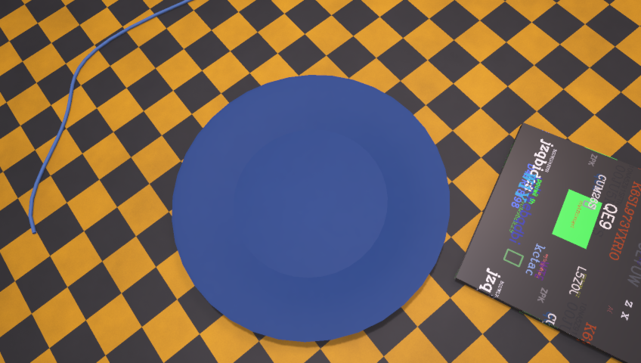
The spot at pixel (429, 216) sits 15.5 in from the camera.
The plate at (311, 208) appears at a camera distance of 16.4 in.
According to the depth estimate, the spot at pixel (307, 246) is 15.9 in from the camera.
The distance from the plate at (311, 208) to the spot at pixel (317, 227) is 0.8 in.
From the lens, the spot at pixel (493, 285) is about 14.8 in away.
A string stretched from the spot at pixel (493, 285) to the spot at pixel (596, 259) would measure 3.5 in.
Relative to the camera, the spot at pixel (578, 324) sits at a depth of 14.2 in.
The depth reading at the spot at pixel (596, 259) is 14.8 in.
